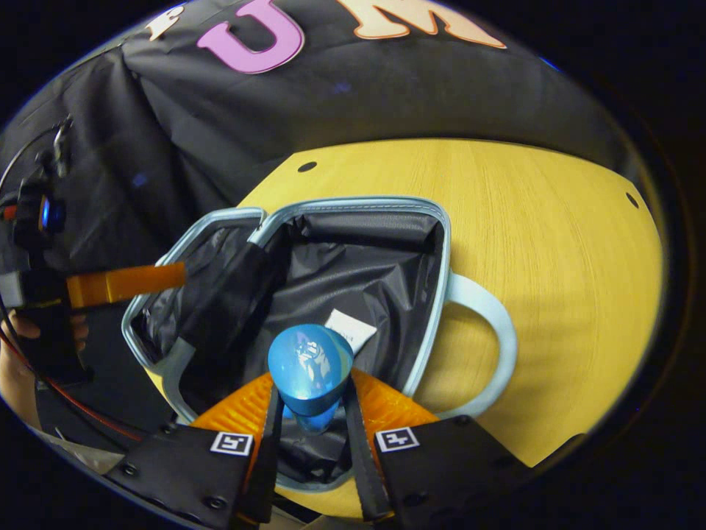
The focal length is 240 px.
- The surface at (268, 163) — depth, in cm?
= 68.7
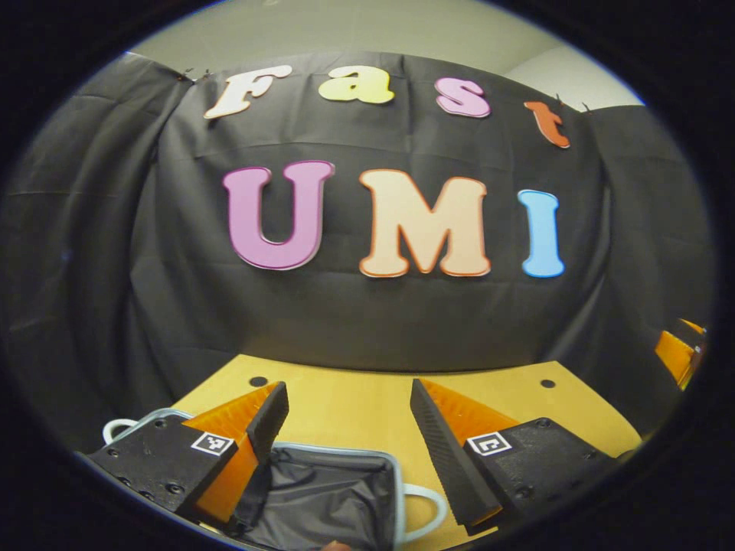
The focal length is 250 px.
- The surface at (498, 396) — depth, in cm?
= 51.8
